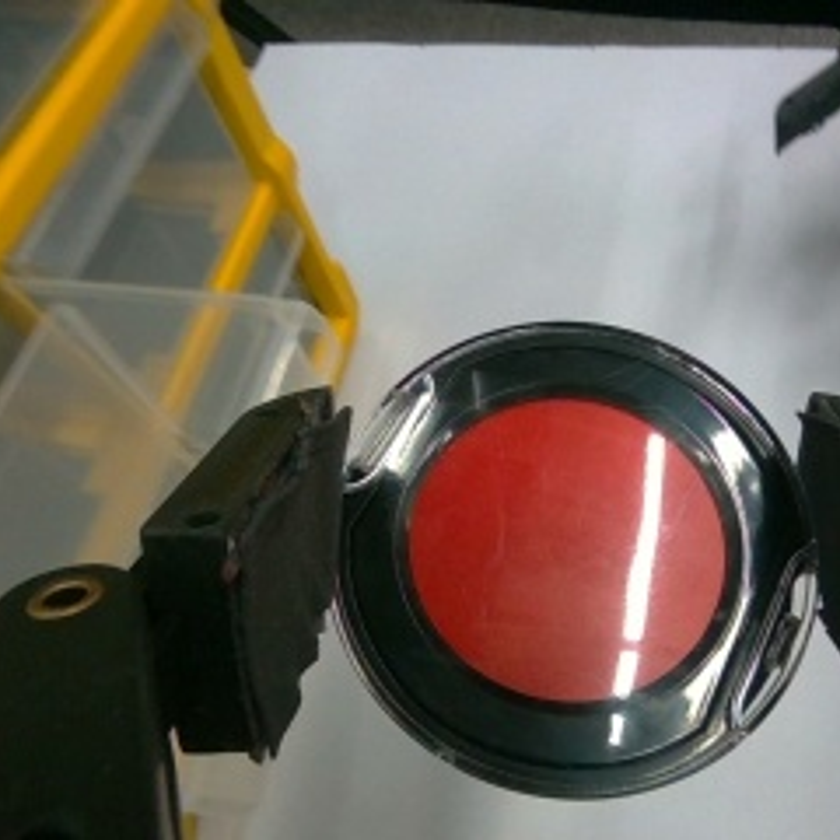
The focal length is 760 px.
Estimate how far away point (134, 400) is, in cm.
23.2
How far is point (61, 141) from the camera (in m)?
0.215
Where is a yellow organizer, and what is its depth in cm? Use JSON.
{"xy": [50, 285], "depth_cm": 20.4}
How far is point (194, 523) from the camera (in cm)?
6.6
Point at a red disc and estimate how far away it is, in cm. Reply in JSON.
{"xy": [565, 526], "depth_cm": 8.7}
